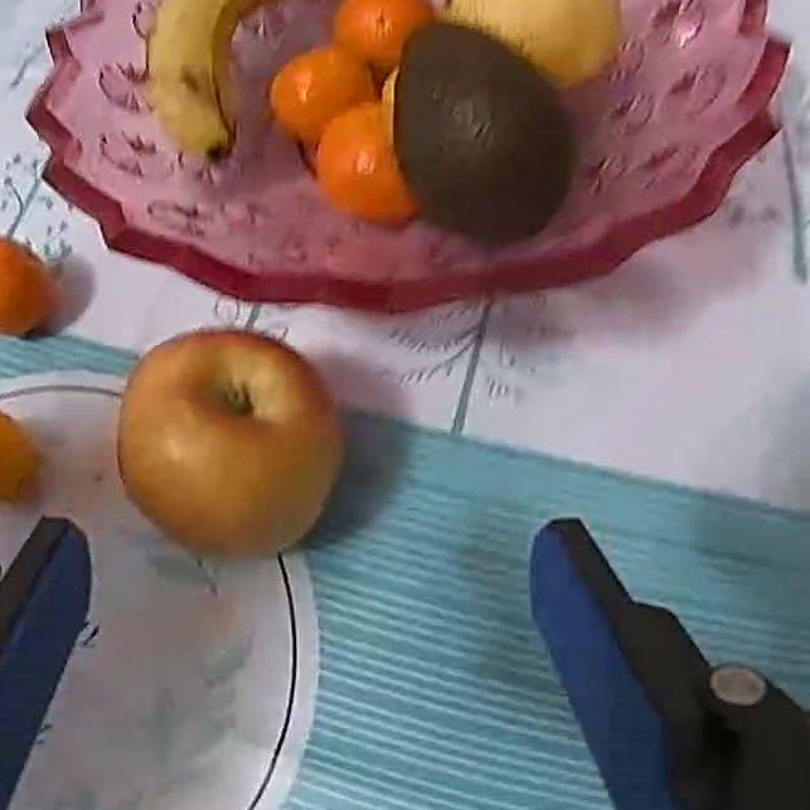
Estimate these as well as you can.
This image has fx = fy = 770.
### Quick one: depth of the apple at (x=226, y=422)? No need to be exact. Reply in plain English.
It's roughly 8 inches from the lens.

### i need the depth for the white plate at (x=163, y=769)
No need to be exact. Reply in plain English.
That's 8 inches.

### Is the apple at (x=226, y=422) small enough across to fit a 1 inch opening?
No

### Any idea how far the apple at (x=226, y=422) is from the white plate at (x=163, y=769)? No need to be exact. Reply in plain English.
Straight line: 4 inches.

